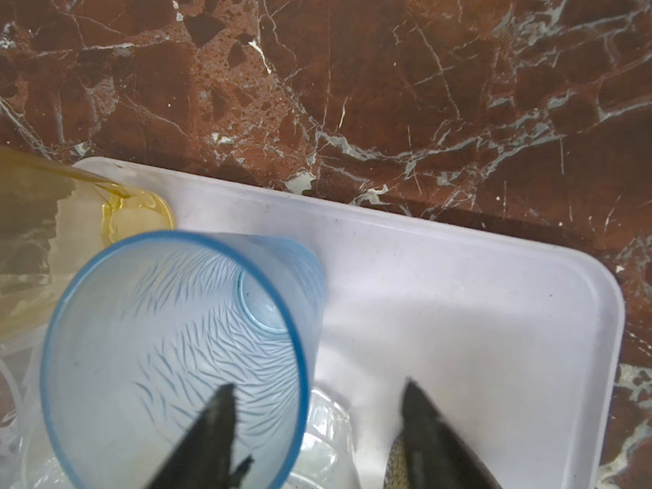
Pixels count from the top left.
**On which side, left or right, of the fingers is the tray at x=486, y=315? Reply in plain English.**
That's right.

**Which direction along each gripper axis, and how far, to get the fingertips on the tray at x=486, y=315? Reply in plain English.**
Move the gripper 11.3 centimetres to the right, 6.8 centimetres down and 10.3 centimetres forward.

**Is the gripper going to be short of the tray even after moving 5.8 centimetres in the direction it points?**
Yes.

